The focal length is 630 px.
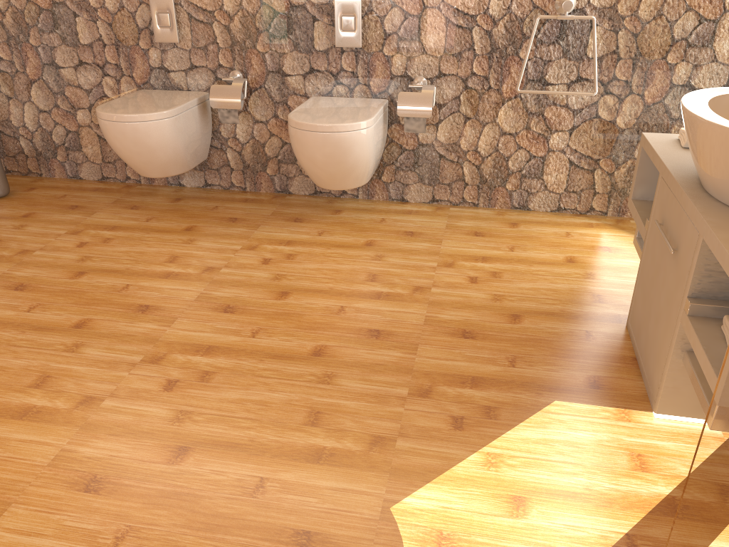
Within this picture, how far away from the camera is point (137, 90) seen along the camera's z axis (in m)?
3.14

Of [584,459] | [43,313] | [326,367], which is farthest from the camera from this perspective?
[43,313]

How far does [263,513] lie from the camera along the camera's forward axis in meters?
1.42

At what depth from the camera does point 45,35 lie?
122 inches

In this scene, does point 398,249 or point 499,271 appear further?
point 398,249

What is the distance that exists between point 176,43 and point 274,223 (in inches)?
38.6

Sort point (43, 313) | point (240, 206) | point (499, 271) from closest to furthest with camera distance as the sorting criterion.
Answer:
point (43, 313) < point (499, 271) < point (240, 206)

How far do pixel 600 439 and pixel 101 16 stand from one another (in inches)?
112

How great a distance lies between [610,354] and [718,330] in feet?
1.74

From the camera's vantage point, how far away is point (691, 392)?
5.42 feet

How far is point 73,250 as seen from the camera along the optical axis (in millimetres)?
2665

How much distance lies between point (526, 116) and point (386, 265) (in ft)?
3.18

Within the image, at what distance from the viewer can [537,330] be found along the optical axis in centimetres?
210

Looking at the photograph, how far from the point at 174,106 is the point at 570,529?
2303mm

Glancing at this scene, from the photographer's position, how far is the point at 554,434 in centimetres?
165

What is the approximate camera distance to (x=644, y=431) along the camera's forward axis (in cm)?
166

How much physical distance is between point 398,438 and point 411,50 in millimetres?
1828

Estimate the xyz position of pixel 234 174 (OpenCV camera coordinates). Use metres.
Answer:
(-0.67, -0.51, 3.24)

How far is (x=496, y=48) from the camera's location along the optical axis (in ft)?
8.92

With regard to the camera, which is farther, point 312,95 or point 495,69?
point 312,95

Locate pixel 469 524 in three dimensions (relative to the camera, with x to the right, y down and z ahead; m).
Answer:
(0.23, 0.55, 1.39)

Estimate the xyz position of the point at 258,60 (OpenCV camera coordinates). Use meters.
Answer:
(-0.49, -1.00, 2.95)

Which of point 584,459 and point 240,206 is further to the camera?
point 240,206
